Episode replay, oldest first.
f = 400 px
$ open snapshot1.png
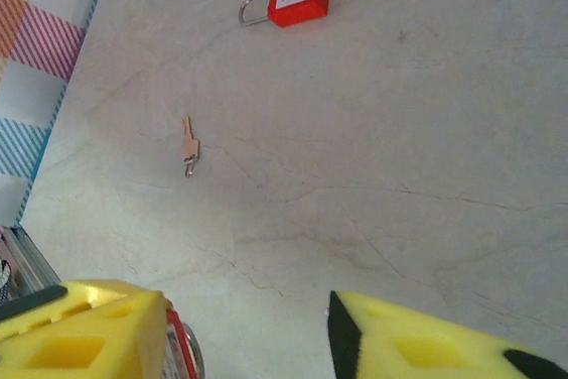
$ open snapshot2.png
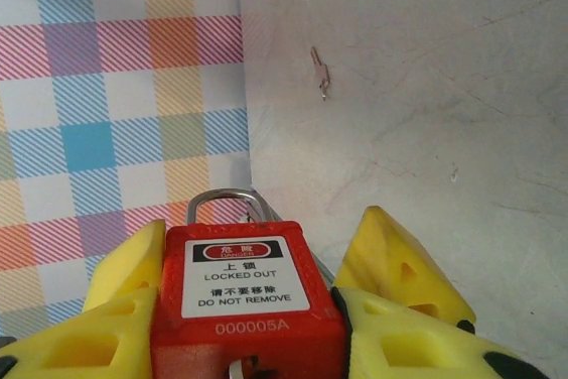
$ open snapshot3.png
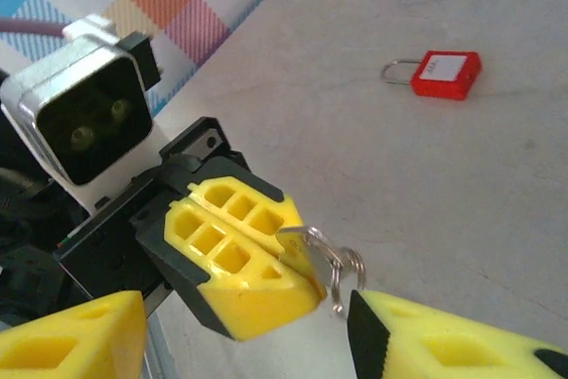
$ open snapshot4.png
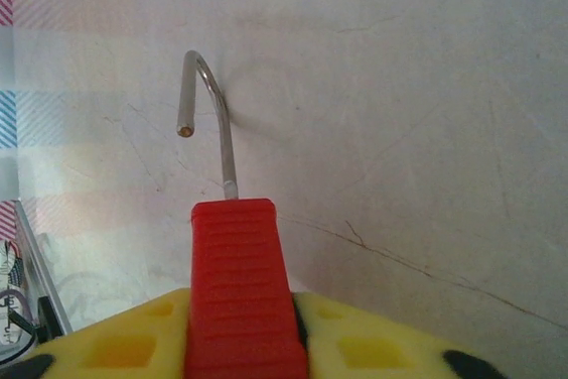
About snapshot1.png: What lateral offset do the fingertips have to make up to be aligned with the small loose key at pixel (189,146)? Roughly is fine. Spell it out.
Left fifty-three millimetres
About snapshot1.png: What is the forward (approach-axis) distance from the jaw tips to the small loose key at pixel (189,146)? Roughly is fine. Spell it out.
Two hundred eighty-two millimetres
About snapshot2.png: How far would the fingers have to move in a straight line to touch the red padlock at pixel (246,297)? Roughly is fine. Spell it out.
Eleven millimetres
